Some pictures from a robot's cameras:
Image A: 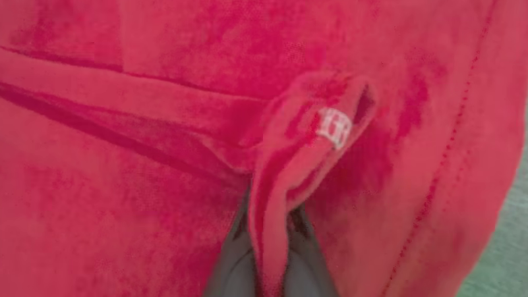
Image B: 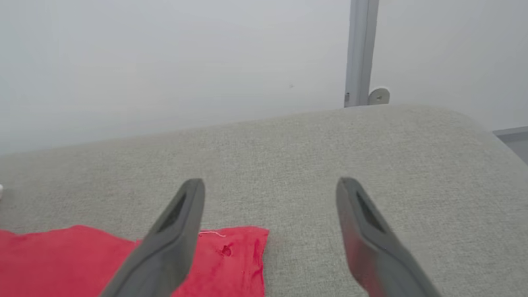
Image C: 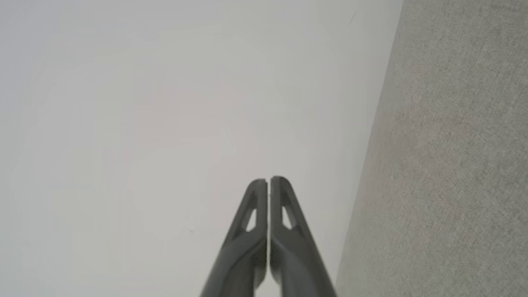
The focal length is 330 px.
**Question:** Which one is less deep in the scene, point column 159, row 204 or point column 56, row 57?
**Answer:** Point column 56, row 57

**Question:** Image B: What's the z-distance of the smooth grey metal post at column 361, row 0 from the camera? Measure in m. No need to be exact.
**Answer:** 0.53 m

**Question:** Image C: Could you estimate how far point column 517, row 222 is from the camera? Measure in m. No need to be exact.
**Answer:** 0.17 m

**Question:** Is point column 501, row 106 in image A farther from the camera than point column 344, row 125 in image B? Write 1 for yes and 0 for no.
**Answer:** 0

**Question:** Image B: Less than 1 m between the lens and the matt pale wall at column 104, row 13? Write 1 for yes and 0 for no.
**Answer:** 1

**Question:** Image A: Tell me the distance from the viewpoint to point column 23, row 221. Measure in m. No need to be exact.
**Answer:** 0.11 m

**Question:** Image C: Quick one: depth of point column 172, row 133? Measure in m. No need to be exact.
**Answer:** 0.56 m

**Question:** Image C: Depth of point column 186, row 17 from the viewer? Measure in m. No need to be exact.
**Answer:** 0.50 m

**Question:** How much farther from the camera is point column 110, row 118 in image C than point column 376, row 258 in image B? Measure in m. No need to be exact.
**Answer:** 0.47 m

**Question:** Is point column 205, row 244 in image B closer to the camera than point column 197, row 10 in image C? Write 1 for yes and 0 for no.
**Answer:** 1

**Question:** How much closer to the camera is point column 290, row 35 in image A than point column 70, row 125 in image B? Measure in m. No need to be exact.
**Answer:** 0.45 m

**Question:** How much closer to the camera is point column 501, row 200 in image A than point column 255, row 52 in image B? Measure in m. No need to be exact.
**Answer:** 0.43 m

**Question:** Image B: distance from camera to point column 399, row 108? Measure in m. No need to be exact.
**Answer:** 0.43 m

